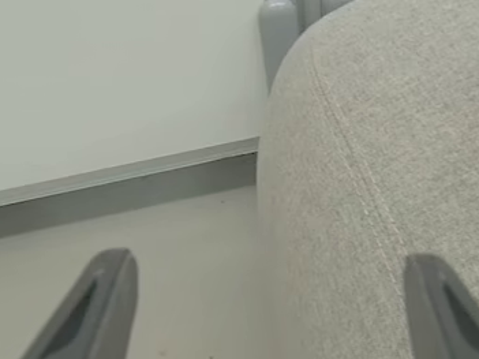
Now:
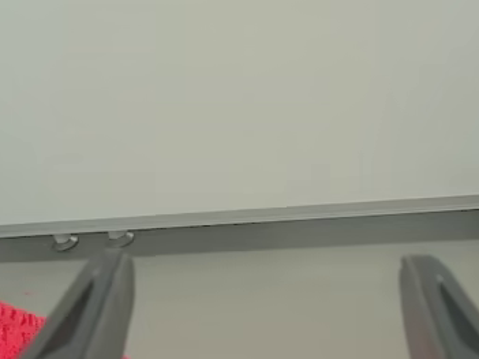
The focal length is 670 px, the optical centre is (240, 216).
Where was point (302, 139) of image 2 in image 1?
[2, 115]
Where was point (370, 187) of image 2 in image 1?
[88, 156]
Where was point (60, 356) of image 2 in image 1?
on the gripper
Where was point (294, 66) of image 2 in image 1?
out of view
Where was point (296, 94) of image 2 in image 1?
out of view
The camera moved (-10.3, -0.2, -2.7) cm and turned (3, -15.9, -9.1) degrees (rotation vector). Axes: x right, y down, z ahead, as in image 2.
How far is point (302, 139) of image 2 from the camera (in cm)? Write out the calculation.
Match in image 1: (2, 115)
Lens distortion: small
Corrected for the turn = (2, 115) rotated by (-3, 15.9, 9.1) degrees = (212, 135)
Parallax in x = 212 − 302 = -90 px
Pixels from centre = 212 − 240 = -28 px
Depth = (focal length × move right − pixels from centre × move ahead) / parallax = (670 × (-10.3) − (-28) × (-2.7)) / (-90) = (-6901 − 75.6) / (-90) = -6976.6 / (-90) = 77.5 cm
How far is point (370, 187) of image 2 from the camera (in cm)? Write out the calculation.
Match in image 1: (88, 156)
Lens distortion: small
Corrected for the turn = (88, 156) rotated by (-3, 15.9, 9.1) degrees = (284, 184)
Parallax in x = 284 − 370 = -86 px
Pixels from centre = 284 − 240 = 44 px
Depth = (focal length × move right − pixels from centre × move ahead) / parallax = (670 × (-10.3) − 44 × (-2.7)) / (-86) = (-6901 − (-118.8)) / (-86) = -6782.2 / (-86) = 78.9 cm
